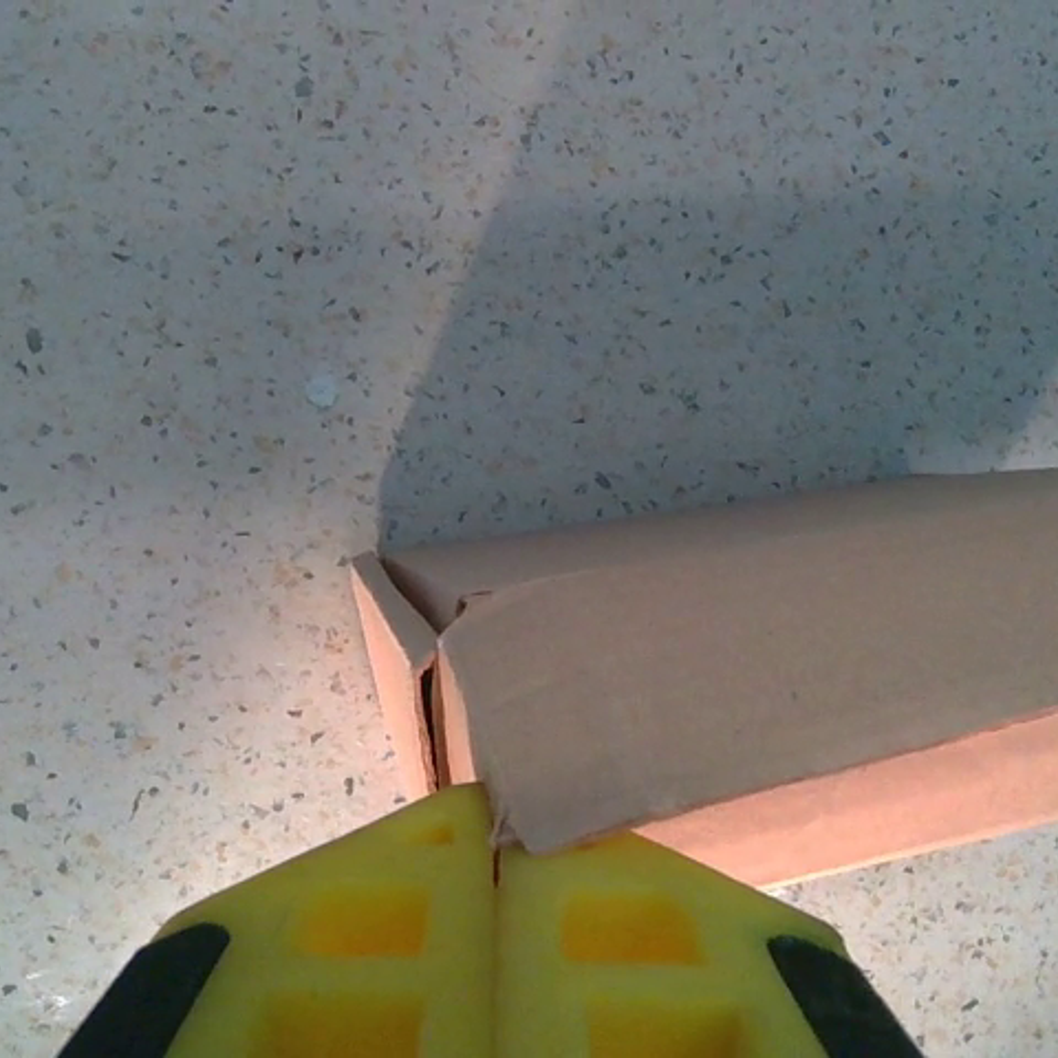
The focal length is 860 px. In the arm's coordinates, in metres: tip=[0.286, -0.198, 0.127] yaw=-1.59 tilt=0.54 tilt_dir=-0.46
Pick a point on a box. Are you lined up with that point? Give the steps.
Box: at (810, 684)
Spot straight below the gripper: (383, 677)
Offset right in the picture ≈ 0.029 m
Offset up in the picture ≈ 0.019 m
Picture right, in the arm's axes = (cos(yaw), sin(yaw)) = (cos(-1.59), sin(-1.59)) = (-0.019, -1.000)
Picture up, in the arm's axes = (-sin(yaw), cos(yaw)) = (1.000, -0.019)
Move = offset right × picture right + offset up × picture up = 0.029 × (-0.019, -1.000) + 0.019 × (1.000, -0.019) = (0.018, -0.029) m
Goal = tip + move = (0.286, -0.198) + (0.018, -0.029) = (0.304, -0.227) m
Distance to move = √(0.018² + (-0.029)²) = 0.034 m
Lined up (within 0.02 m)? 0.034 ≥ 0.02, so no
